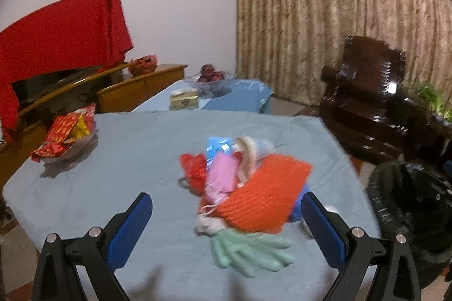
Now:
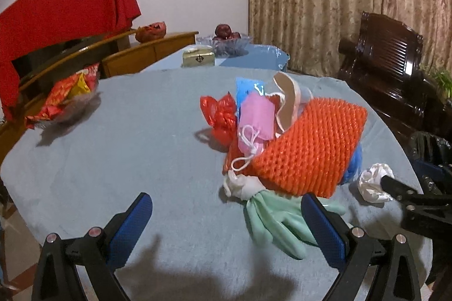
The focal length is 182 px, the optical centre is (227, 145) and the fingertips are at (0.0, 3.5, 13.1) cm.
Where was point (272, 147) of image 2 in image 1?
[231, 197]
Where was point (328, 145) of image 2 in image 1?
[274, 196]
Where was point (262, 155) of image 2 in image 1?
[223, 204]
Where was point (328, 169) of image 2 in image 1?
[274, 213]
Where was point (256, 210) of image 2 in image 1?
[219, 242]
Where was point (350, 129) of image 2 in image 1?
[293, 182]
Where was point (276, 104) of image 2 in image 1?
[239, 159]
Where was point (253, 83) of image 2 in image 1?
[222, 140]
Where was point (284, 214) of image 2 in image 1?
[238, 246]
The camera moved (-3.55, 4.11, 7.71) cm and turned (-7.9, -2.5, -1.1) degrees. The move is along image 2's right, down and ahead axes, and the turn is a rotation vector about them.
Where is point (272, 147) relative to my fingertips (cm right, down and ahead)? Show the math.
Same point in image 1: (231, 197)
Lens distortion: small
Corrected for the turn = (231, 197) rotated by (7.9, 2.5, 1.1) degrees = (238, 171)
Parallax in x = 238 - 272 = -34 px
Pixels from centre = 238 - 227 = 11 px
Depth = (focal length * move right - pixels from centre * move ahead) / parallax = (182 * (-3.55) - 11 * 7.71) / (-34) = (-646.1 - 84.81) / (-34) = -730.91 / (-34) = 21.5 cm
Right of the camera ~ 5.5 cm
Down from the camera ~ 0.3 cm
Offset = (right, down, depth) - fingertips = (5.5, 0.3, 21.5) - (0.0, 3.5, 13.1) = (5.5, -3.2, 8.4) cm
Would closing now pinch that exact spot? no
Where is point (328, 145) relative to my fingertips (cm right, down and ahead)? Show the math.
Same point in image 1: (274, 196)
Lens distortion: too large to triangulate
Depth by eye ~ 18.5 cm
Right of the camera ~ 11.6 cm
Down from the camera ~ 0.1 cm
Offset = (right, down, depth) - fingertips = (11.6, 0.1, 18.5) - (0.0, 3.5, 13.1) = (11.6, -3.4, 5.4) cm
Would closing now pinch that exact spot? no
